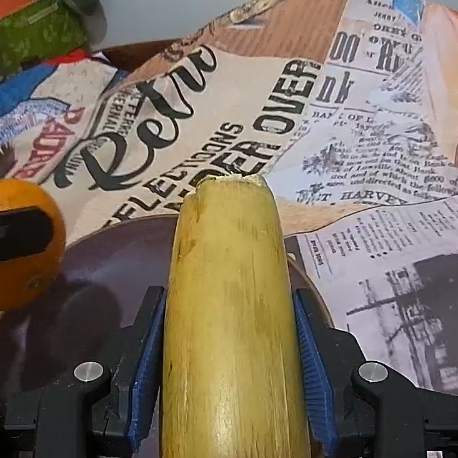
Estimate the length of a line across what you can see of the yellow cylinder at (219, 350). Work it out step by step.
True size ≈ 3.4 cm
Opposite edges: (163, 354), (297, 346)
Size in the image = √((297 - 163)² + (354 - 346)²) = 134 px
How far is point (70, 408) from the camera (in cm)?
6.4
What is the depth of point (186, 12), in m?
1.398
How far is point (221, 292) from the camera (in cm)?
9.7
